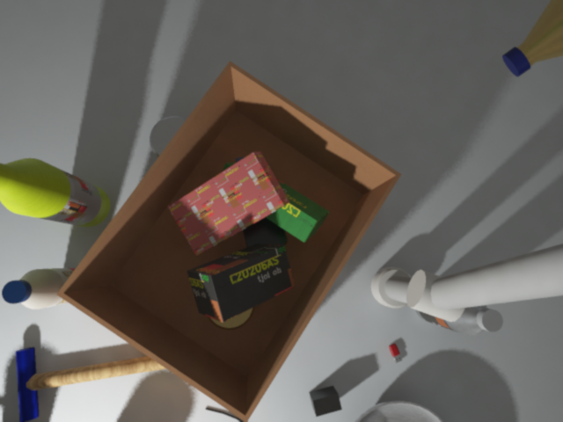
[request] how far apart the box at pixel 240,280 and the bottle at pixel 38,287
Use centimetres.
[reply] roughly 27.2cm
[request] What's the depth to the box at pixel 240,280? Use centimetres.
[reply] roughly 55.2cm
[request] From the hammer at pixel 67,377, how far is the point at 318,372? Use centimetres.
[reply] roughly 41.8cm
